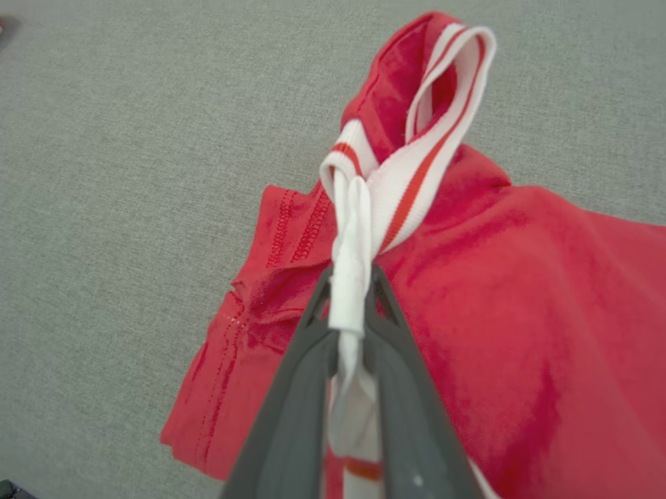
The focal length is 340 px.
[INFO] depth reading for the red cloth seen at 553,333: 5in
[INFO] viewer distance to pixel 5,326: 8in
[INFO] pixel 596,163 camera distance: 7in
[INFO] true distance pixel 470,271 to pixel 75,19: 16in
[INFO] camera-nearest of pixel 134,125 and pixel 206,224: pixel 206,224
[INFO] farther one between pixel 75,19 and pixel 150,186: pixel 75,19
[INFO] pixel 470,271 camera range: 6in
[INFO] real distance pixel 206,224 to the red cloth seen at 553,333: 7in
